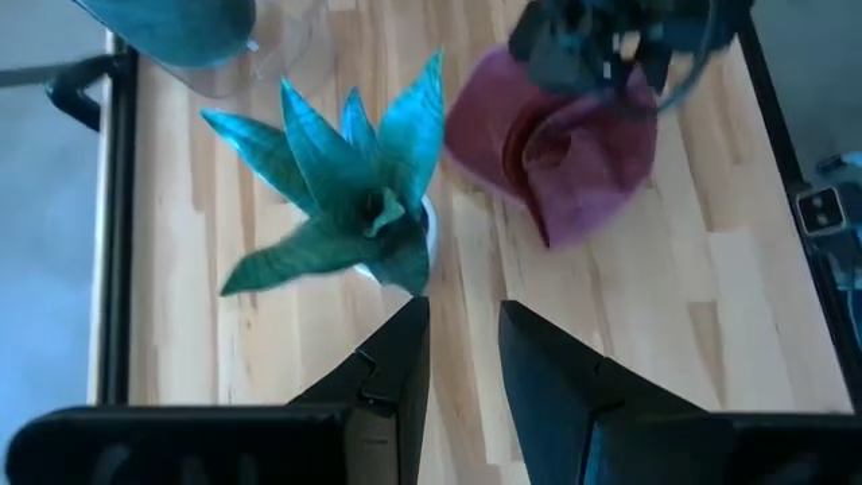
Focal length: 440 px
> Relative to where the hand is now, is the plant at (352, 175) left or right? Use a full sentence.
With respect to the fingers, the plant at (352, 175) is located on the left.
> In the direction the fingers point, how far is the plant at (352, 175) ahead of the jaws (m)? Roughly is fine. Use a full sentence.
Measured along the approach axis, the fingertips are short of the plant at (352, 175) by 0.22 m.
